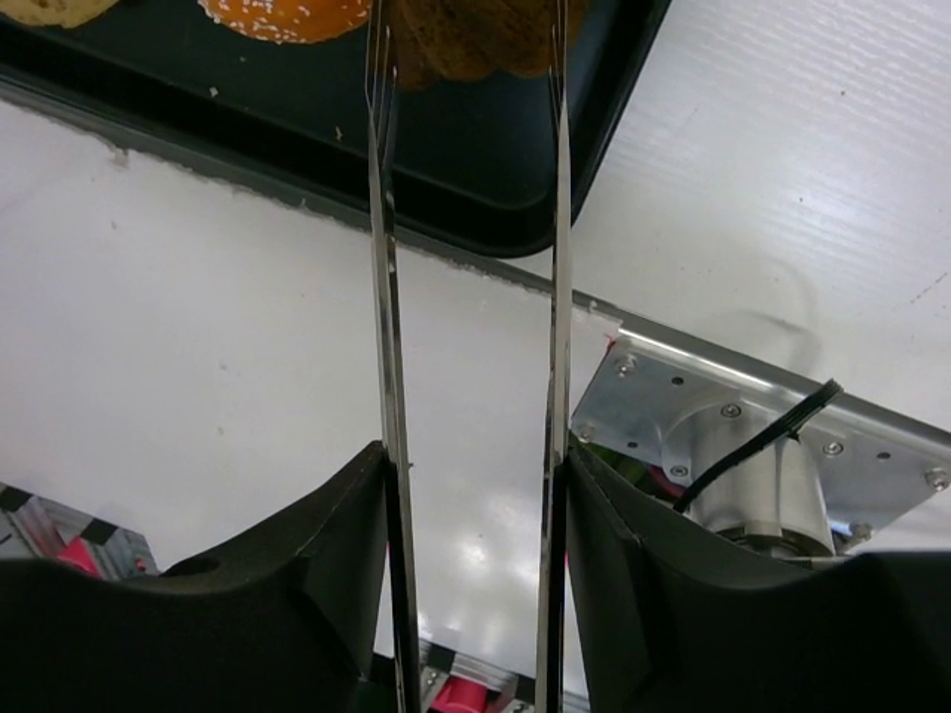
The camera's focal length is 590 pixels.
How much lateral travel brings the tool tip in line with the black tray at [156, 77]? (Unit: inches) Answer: 6.1 to the left
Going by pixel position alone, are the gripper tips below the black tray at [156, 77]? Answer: yes
